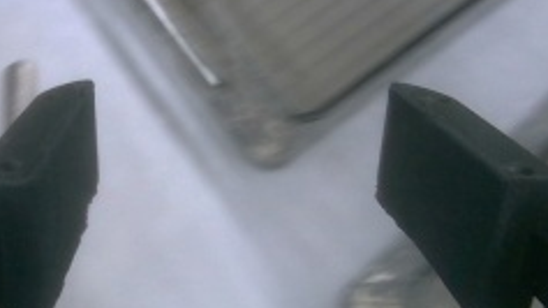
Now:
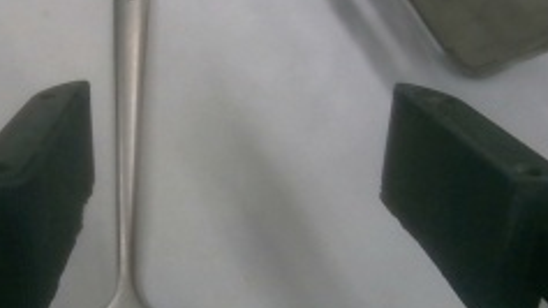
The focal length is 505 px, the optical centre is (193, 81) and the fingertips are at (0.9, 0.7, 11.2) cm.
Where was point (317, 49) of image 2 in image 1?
[154, 159]
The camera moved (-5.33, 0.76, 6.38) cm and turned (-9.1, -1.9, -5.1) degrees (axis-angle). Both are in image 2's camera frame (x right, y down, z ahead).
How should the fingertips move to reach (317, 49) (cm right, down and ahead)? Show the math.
In image 1: (154, 159)
Lens distortion: small
With the camera's turn undone = (154, 159) rotated by (9.1, 1.9, 5.1) degrees = (168, 75)
Shift in x = 168 - 317 = -149 px
Pixels from centre = 168 - 193 = -25 px
Depth = (focal length * move right - pixels from centre * move ahead) / shift = (505 * (-5.33) - (-25) * 6.38) / (-149) = (-2691.65 - (-159.5)) / (-149) = -2532.15 / (-149) = 17.0 cm
Right of the camera = (x - centre x) * depth / focal length = (317 - 193) * 17.0 / 505 = 4.2 cm
Down from the camera = (y - centre y) * depth / focal length = (49 - 81) * 17.0 / 505 = -1.1 cm
From the fingertips = (right, down, depth) - fingertips = (4.2, -1.1, 17.0) - (0.9, 0.7, 11.2) = (3.3, -1.8, 5.8) cm
Between the fingers? no
